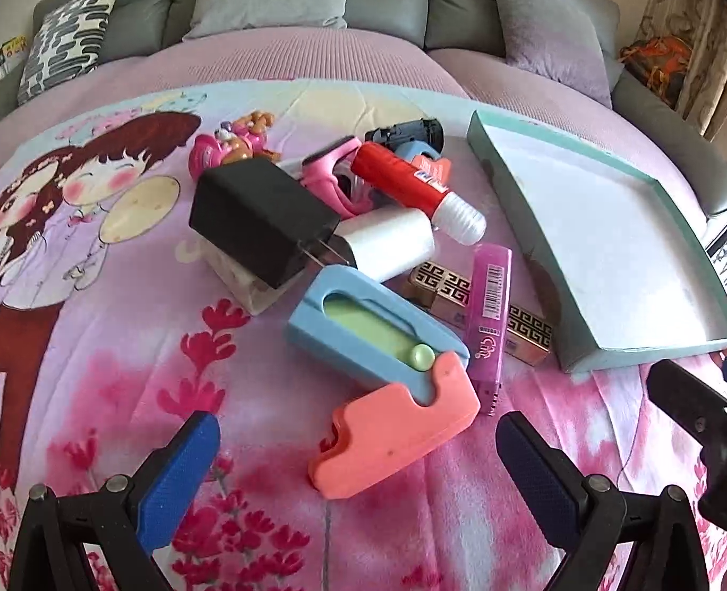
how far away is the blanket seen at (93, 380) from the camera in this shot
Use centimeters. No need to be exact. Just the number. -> 11
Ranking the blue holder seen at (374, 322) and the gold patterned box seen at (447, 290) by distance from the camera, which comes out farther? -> gold patterned box
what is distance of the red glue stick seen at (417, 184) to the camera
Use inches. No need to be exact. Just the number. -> 6
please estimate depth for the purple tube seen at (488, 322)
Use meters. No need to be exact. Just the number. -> 0.13
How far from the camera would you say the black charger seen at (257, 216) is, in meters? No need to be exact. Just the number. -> 0.11
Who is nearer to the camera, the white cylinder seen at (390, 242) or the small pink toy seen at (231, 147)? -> white cylinder
